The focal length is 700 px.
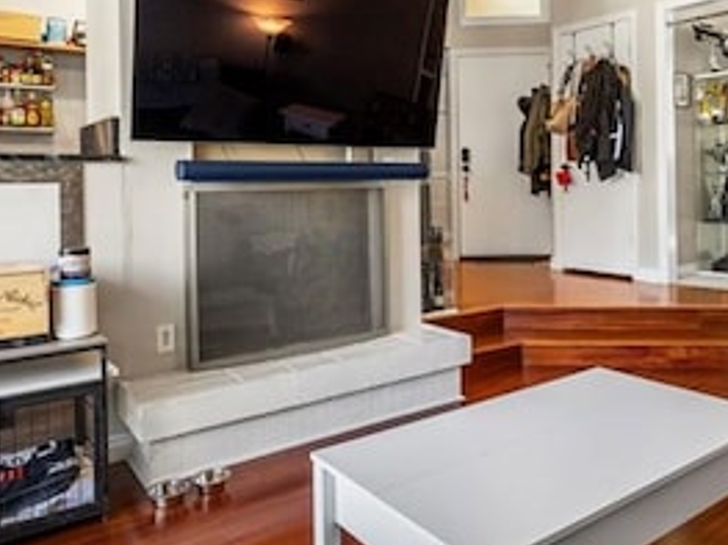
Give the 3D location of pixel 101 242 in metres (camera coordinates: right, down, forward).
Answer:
(-0.92, -0.14, 2.79)

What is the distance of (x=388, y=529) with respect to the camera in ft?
4.97

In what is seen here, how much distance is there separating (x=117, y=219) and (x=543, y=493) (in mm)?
1943

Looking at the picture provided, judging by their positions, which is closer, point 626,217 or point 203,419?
point 203,419

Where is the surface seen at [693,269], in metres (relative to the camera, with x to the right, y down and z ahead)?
(2.46, -0.02, 4.90)

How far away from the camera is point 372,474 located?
1.64 m

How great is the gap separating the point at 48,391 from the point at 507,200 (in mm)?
4634

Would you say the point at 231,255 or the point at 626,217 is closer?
the point at 231,255

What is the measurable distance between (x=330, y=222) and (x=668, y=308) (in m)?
2.03

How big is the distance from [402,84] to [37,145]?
12.3ft

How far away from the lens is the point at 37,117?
221 inches

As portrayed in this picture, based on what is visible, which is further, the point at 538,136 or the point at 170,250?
the point at 538,136

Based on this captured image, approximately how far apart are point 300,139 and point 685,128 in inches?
127

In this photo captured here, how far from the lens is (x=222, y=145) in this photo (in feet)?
9.79

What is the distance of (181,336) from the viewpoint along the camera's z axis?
2935mm

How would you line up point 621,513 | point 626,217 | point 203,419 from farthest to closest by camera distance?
point 626,217 > point 203,419 > point 621,513

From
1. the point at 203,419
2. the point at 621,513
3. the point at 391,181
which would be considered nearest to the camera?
the point at 621,513

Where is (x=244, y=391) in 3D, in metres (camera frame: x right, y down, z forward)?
(-0.38, 0.40, 2.68)

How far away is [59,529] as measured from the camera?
2.37 meters

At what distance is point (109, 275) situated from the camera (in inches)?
111

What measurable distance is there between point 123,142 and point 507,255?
416 cm

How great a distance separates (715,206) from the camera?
200 inches

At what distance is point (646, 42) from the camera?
4632mm
